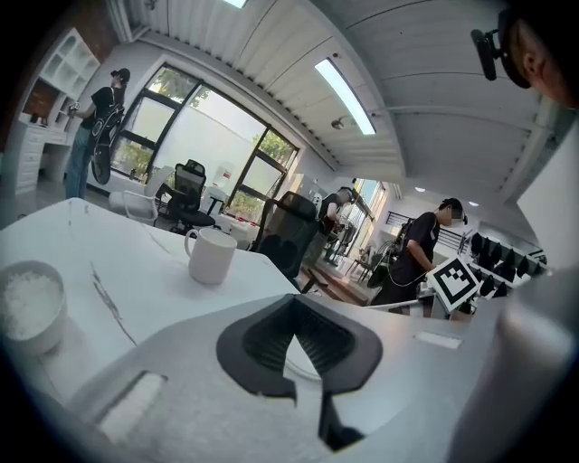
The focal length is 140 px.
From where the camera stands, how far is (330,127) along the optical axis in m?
2.356

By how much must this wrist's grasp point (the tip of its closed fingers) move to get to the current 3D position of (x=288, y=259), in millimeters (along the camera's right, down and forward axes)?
(-33, 222, 1047)

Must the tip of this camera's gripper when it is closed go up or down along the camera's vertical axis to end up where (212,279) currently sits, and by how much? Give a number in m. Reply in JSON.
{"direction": "down", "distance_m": 0.050}

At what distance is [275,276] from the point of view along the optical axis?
1.390ft

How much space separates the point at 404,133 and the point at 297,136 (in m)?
2.129

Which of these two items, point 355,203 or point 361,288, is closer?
point 361,288

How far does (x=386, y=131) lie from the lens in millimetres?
1697

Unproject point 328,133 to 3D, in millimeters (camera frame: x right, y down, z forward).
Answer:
(810, -2035, 2539)

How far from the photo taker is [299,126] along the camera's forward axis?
2571 millimetres

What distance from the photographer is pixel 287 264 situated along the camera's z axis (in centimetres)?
116.0

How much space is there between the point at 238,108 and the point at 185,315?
11.063 ft

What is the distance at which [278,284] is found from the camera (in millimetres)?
383

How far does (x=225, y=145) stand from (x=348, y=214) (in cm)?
441.9

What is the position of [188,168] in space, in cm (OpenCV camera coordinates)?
(-138.9, -80.8, 151.8)

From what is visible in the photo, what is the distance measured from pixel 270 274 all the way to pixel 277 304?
0.349 m

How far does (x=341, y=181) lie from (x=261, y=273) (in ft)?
13.987

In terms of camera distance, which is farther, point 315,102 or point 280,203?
point 315,102

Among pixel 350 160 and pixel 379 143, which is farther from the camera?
pixel 350 160

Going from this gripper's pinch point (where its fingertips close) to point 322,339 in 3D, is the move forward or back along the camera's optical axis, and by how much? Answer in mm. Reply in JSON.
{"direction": "back", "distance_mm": 30}

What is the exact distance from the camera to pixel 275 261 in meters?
1.142

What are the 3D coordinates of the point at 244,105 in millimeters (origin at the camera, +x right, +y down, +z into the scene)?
(-931, -2474, 2123)

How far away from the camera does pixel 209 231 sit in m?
0.269

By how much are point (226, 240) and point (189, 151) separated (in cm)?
280.3

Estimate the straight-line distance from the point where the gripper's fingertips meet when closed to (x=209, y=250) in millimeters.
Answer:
196

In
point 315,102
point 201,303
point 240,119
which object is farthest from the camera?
point 240,119

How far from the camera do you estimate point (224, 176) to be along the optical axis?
6.686ft

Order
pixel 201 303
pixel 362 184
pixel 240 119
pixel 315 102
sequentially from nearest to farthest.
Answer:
pixel 201 303
pixel 315 102
pixel 240 119
pixel 362 184
